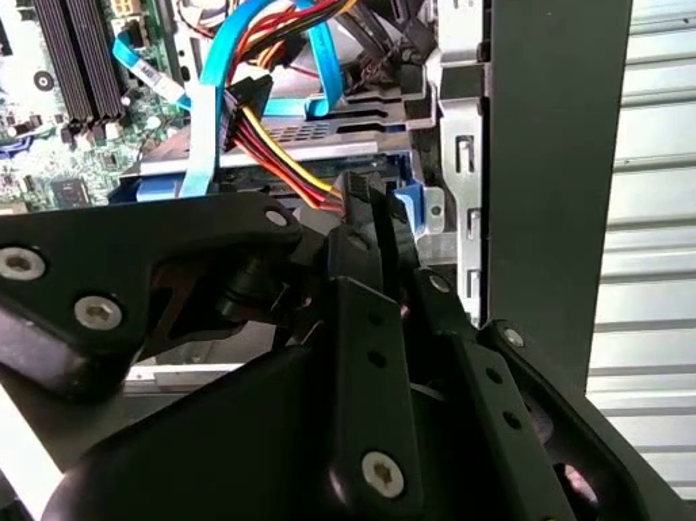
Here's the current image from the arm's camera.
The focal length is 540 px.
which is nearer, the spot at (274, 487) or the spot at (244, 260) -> spot at (274, 487)
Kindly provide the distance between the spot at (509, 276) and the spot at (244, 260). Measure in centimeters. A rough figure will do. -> 10
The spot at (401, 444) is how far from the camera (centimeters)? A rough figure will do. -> 7
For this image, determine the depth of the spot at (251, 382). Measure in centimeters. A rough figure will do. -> 8
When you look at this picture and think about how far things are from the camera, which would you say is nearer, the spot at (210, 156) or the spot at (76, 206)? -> spot at (210, 156)
